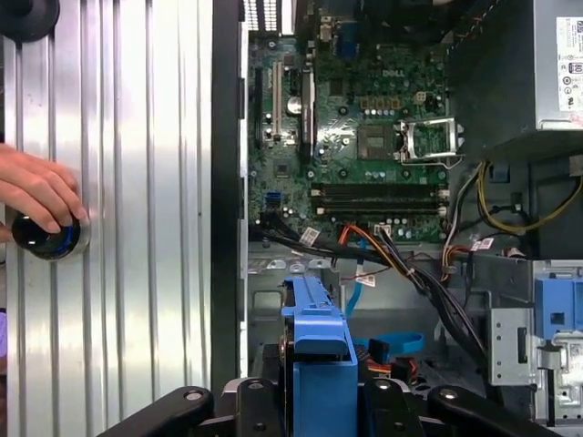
Query: Is point <557, 279> at less than 42 centimeters from the camera? Return JSON.
Result: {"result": true}
Query: Distance from camera to point <223, 318>: does it exceed 50 centimeters? Return JSON.
Result: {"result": false}
Query: depth from camera for point <382, 327>
Use cm. Return JSON.
Result: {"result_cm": 43.5}
Query: Depth of point <439, 259> from the viewer (cm)? Return JSON.
Result: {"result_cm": 42.6}
Query: So how far away from us is point <434, 348> in this picture (cm)? Return JSON.
Result: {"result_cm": 43.3}
Query: Camera distance of point <180, 198> (cm)? Return JSON.
Result: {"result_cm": 44.1}
Query: What depth does the camera see point <21, 357> at (cm)? Return JSON.
Result: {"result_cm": 43.0}
